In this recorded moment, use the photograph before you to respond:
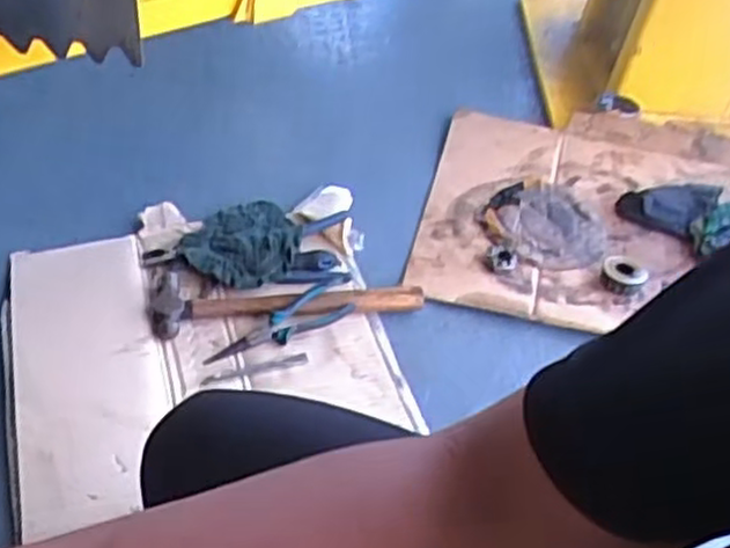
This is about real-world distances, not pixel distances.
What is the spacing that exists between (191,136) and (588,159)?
2.433ft

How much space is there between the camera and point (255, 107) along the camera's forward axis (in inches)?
64.18

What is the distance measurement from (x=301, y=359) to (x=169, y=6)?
433 millimetres

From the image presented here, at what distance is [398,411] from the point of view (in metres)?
0.983

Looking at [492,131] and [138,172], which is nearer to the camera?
[492,131]

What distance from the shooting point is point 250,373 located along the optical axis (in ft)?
3.204

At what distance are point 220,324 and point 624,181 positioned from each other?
2.313 feet

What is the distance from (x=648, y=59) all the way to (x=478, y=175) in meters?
0.354

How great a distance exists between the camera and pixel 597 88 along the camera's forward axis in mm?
1625

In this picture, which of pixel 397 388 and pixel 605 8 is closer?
pixel 397 388

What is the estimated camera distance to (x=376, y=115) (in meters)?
1.833

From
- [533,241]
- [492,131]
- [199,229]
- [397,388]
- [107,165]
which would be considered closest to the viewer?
[397,388]

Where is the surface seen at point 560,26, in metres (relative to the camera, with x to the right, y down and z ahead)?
(0.382, -0.489, 1.703)

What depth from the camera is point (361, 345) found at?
1032 mm

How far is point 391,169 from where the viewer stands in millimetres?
1956

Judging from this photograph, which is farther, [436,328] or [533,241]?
[533,241]

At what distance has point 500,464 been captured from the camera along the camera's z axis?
1.052ft

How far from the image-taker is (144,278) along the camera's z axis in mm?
1060

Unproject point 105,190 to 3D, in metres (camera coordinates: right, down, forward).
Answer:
(-0.527, -0.170, 1.637)

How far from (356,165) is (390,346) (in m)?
0.927

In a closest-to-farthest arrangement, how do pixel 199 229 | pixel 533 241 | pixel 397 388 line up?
pixel 397 388 → pixel 199 229 → pixel 533 241

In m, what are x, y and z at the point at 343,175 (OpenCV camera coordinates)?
(-0.053, -0.224, 1.896)

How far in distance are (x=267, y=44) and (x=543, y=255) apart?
0.664 metres
